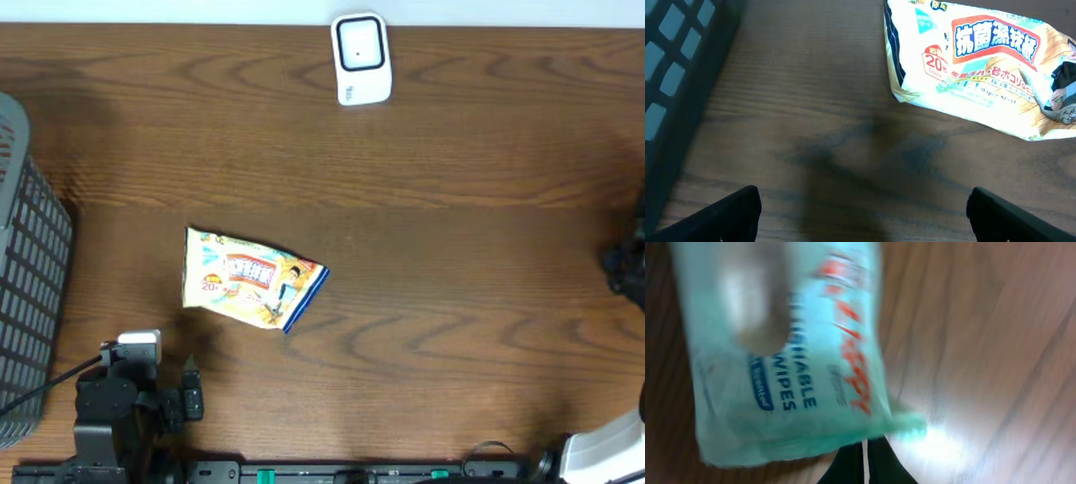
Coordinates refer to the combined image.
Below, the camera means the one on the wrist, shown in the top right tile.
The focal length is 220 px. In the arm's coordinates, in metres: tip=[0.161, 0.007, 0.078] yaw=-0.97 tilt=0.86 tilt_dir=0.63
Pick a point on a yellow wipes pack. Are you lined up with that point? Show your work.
Yellow wipes pack: pixel (982, 64)
Going straight down, the gripper lands at: (863, 205)
Error right in the picture: about 0.097 m
Error up in the picture: about 0.107 m
Picture right, in the arm's axes = (cos(yaw), sin(yaw)) = (cos(-0.97), sin(-0.97)) = (0.565, -0.825)
Picture up, in the arm's axes = (-sin(yaw), cos(yaw)) = (0.825, 0.565)
Move = error right * picture right + error up * picture up = 0.097 * (0.565, -0.825) + 0.107 * (0.825, 0.565) = (0.143, -0.020) m
Target = tip + move = (0.161, 0.007) + (0.143, -0.020) = (0.304, -0.013) m
Distance to move = sqrt(0.143^2 + (-0.020)^2) = 0.144 m
Lined up (within 0.02 m)? 0.144 >= 0.02, so no
